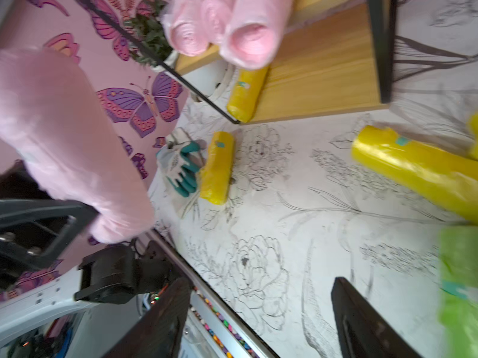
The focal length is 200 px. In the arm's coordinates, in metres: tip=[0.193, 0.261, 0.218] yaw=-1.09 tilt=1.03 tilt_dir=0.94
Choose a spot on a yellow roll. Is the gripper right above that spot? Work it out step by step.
Yellow roll: pixel (462, 184)
Spot straight below the gripper: (359, 279)
Error right in the image ~ 0.111 m
Error up in the image ~ 0.077 m
Image right, in the arm's axes = (cos(yaw), sin(yaw)) = (cos(-1.09), sin(-1.09)) = (0.462, -0.887)
Image up, in the arm's axes = (-sin(yaw), cos(yaw)) = (0.887, 0.462)
Move = error right * image right + error up * image up = 0.111 * (0.462, -0.887) + 0.077 * (0.887, 0.462) = (0.120, -0.063) m
New position = tip + move = (0.193, 0.261) + (0.120, -0.063) = (0.313, 0.198) m
Length of the move = sqrt(0.120**2 + (-0.063)**2) = 0.136 m
Lined up (within 0.02 m)? 0.136 >= 0.02, so no
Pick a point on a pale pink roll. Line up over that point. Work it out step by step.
Pale pink roll: pixel (38, 105)
Spot straight below the gripper: (359, 279)
Error right in the image ~ -0.089 m
Error up in the image ~ 0.085 m
Image right, in the arm's axes = (cos(yaw), sin(yaw)) = (cos(-1.09), sin(-1.09)) = (0.462, -0.887)
Image up, in the arm's axes = (-sin(yaw), cos(yaw)) = (0.887, 0.462)
Move = error right * image right + error up * image up = -0.089 * (0.462, -0.887) + 0.085 * (0.887, 0.462) = (0.034, 0.118) m
New position = tip + move = (0.193, 0.261) + (0.034, 0.118) = (0.227, 0.379) m
Length of the move = sqrt(0.034**2 + 0.118**2) = 0.123 m
Lined up to begin with (within 0.02 m)? 0.123 >= 0.02, so no
